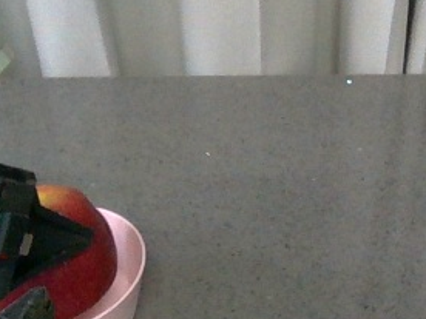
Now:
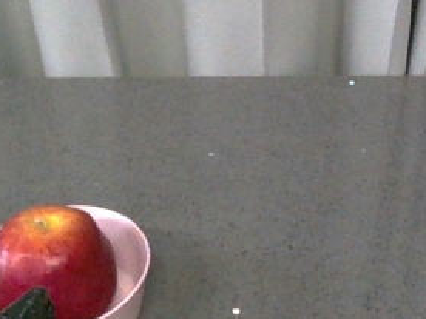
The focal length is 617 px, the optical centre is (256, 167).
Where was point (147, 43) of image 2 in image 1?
[144, 43]
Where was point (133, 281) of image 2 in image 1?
[129, 280]
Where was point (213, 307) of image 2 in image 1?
[209, 306]
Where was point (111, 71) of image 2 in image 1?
[109, 71]
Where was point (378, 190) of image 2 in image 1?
[375, 189]
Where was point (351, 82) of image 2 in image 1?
[348, 81]
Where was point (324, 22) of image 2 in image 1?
[322, 21]
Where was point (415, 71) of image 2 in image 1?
[413, 70]
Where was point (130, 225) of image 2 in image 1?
[126, 224]
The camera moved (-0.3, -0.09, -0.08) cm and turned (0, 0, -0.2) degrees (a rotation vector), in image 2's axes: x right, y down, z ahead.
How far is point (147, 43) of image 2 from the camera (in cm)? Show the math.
Same point in image 1: (144, 43)
Lens distortion: small
With the camera's turn undone = (144, 43) rotated by (0, 0, 0.2) degrees = (144, 43)
Shift in x = 144 - 147 = -3 px, too small to triangulate
Depth ≈ 74.3 cm
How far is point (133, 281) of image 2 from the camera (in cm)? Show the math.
Same point in image 1: (129, 280)
Lens distortion: small
With the camera's turn undone = (129, 280) rotated by (0, 0, 0.2) degrees = (129, 280)
Shift in x = 129 - 133 = -4 px, too small to triangulate
Depth ≈ 41.7 cm
